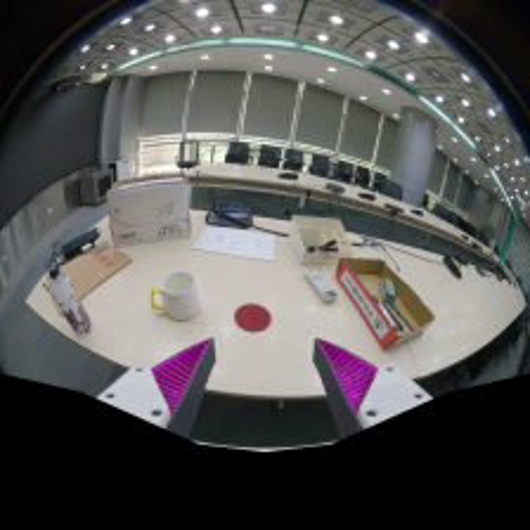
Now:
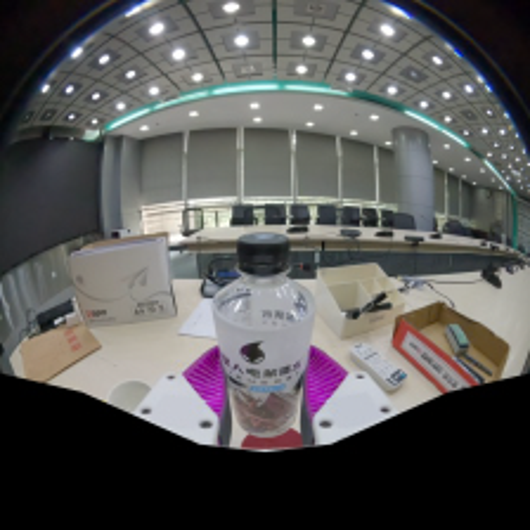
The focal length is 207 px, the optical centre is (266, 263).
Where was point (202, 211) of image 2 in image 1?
[198, 144]
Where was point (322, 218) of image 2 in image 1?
[315, 167]
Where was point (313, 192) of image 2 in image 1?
[311, 141]
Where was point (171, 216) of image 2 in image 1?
[167, 147]
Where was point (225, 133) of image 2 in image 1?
[234, 76]
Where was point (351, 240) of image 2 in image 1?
[334, 194]
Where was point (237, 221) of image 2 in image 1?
[233, 158]
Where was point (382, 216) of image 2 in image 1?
[374, 178]
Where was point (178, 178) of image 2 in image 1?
[179, 113]
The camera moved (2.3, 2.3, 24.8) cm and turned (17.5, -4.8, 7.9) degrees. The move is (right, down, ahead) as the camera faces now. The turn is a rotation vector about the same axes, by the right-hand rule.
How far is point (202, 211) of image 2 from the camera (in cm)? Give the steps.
In image 1: (198, 144)
Lens distortion: too large to triangulate
Depth by eye ≈ 475.0 cm
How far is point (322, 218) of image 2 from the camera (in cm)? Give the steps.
In image 1: (315, 167)
Lens distortion: too large to triangulate
Depth by eye ≈ 505.4 cm
